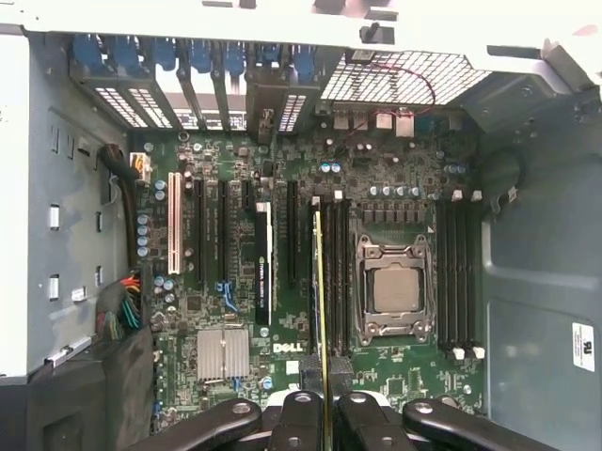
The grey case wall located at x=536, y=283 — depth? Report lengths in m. Approximately 0.297 metres
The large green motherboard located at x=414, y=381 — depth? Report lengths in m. Approximately 0.352 metres
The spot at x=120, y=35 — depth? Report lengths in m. Approximately 0.181 metres
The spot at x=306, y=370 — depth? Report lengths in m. Approximately 0.151 metres
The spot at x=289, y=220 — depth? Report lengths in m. Approximately 0.335 metres
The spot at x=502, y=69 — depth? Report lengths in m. Approximately 0.223 metres
